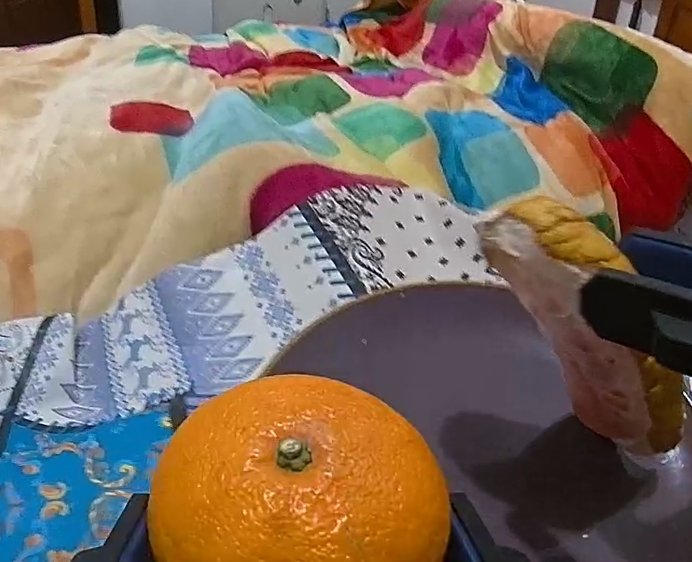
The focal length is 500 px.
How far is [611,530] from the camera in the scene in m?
0.148

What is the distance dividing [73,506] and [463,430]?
0.148 m

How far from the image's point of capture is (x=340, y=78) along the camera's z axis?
581 mm

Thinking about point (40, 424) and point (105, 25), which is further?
point (105, 25)

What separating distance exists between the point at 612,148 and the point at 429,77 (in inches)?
9.51

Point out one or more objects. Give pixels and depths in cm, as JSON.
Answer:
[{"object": "bulky colourful blanket", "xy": [220, 119], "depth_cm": 38.8}, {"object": "dark purple plate", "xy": [462, 369], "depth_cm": 19.9}]

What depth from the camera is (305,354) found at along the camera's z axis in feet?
0.617

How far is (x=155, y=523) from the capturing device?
8.2 cm

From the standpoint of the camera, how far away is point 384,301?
215mm

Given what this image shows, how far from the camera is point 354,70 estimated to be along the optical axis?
0.766 m

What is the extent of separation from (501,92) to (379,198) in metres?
0.427

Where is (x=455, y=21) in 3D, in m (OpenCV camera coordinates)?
(0.186, -0.441, 0.739)

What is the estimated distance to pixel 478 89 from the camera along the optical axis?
68.0 cm

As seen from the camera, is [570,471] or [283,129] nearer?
[570,471]

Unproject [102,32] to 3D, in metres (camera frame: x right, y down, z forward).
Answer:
(-0.863, -0.982, 1.543)

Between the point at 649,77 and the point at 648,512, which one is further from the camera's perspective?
the point at 649,77

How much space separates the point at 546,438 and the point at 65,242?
33.3cm

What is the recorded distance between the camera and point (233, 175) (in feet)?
1.100
